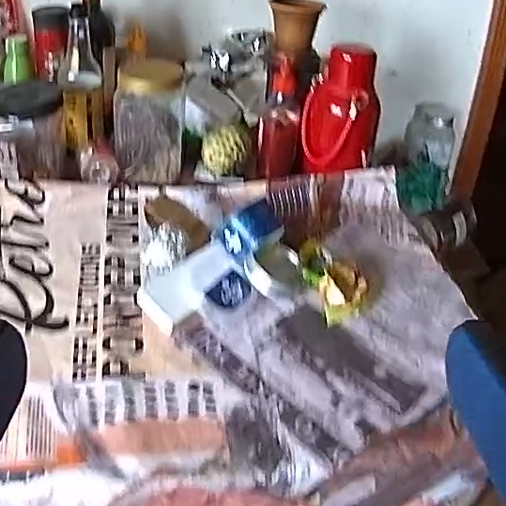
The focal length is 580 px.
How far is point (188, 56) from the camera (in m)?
1.041
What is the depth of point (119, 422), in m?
0.459
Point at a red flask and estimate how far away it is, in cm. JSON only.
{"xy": [341, 111], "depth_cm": 75.5}
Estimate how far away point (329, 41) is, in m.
1.075
